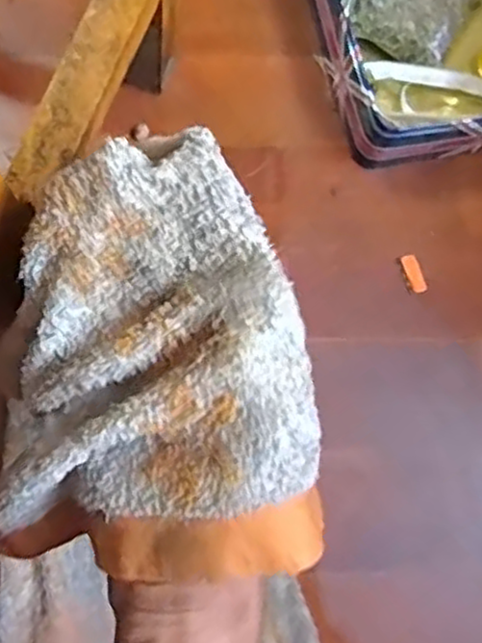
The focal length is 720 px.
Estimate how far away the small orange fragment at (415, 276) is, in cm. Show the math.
Edge pixels: (405, 254), (420, 294)
True size ≈ 3.0 cm
Size in pixels = √((420 − 405)² + (294 − 254)²) = 43 px
Distance from the camera = focal length × true size ÷ size in pixels = 720 × 3.0 ÷ 43 = 50.2 cm
